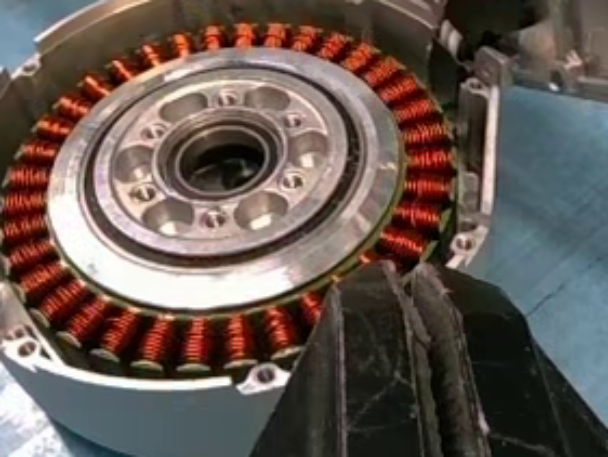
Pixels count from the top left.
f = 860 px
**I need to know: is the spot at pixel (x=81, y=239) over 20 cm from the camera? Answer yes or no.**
no

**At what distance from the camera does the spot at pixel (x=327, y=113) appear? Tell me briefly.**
The depth of the spot at pixel (x=327, y=113) is 14.5 cm.

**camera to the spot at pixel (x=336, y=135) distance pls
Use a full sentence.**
Measured from the camera, the spot at pixel (x=336, y=135) is 14.2 cm away.

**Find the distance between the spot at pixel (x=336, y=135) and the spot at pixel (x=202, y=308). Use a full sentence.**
The estimated distance from the spot at pixel (x=202, y=308) to the spot at pixel (x=336, y=135) is 3.8 cm.

